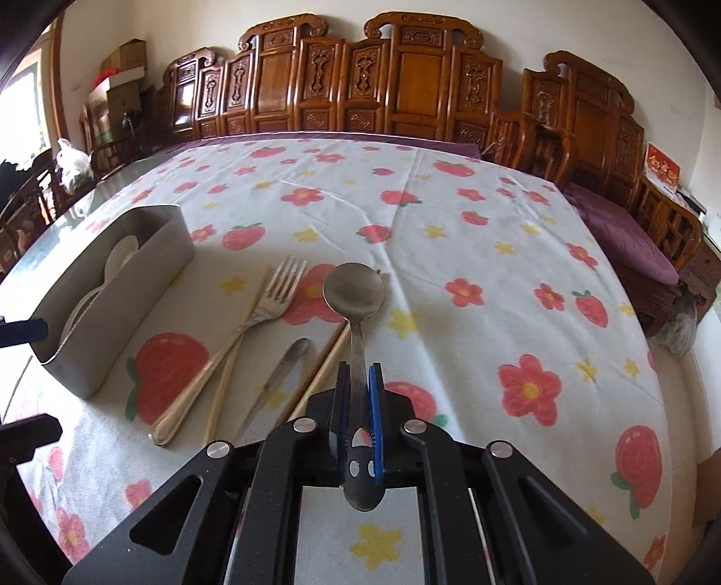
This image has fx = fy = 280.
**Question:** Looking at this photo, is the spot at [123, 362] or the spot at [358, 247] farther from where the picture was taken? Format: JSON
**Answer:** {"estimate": "spot at [358, 247]"}

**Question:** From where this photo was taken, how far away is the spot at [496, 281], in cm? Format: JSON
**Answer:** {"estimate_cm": 23.6}

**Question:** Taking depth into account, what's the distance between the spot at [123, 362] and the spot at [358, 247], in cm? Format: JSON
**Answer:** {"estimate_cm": 24.2}

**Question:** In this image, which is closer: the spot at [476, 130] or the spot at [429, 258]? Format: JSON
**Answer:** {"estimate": "spot at [429, 258]"}

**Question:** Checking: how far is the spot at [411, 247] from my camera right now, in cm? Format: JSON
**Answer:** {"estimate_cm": 26.5}

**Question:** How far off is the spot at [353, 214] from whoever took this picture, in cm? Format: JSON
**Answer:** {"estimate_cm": 30.8}

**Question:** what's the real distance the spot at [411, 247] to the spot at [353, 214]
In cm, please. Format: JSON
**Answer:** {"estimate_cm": 8.6}

